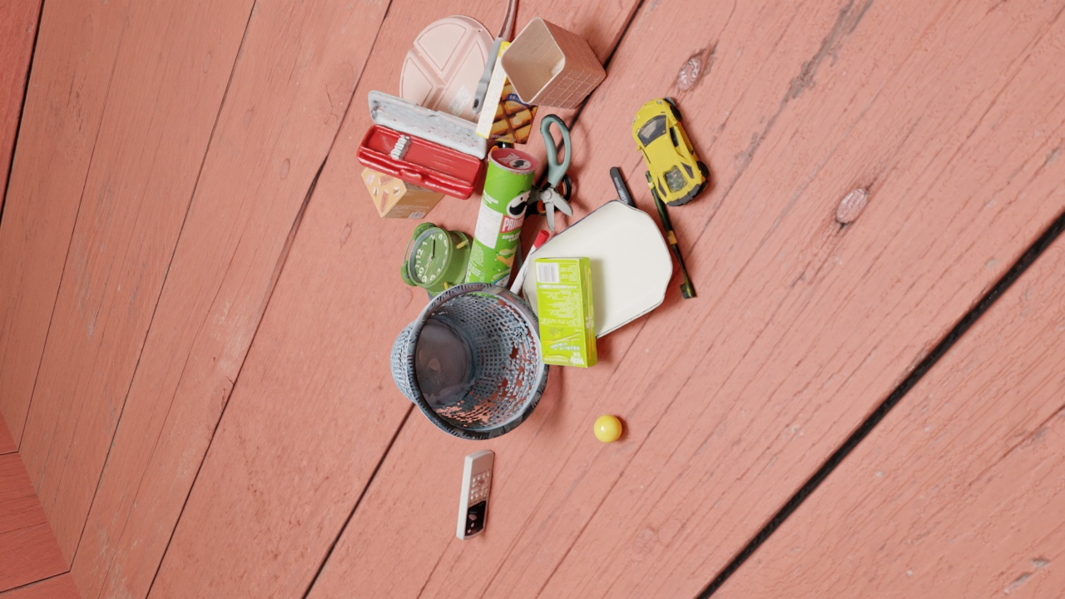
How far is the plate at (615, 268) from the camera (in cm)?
108.8
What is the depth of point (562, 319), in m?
1.083
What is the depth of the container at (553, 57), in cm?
107.4
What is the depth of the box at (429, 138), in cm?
120.8
